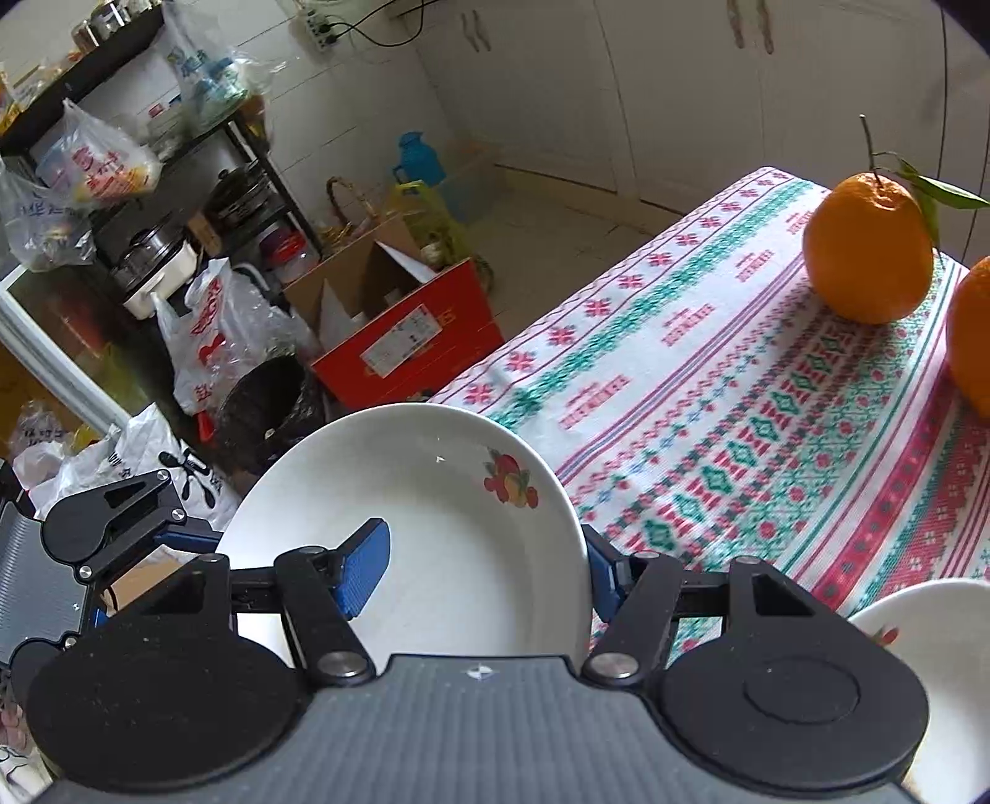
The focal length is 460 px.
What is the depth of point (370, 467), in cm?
18.3
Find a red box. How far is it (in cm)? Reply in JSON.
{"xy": [409, 341], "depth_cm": 73.8}
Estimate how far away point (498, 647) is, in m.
0.135
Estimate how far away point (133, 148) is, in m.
0.695
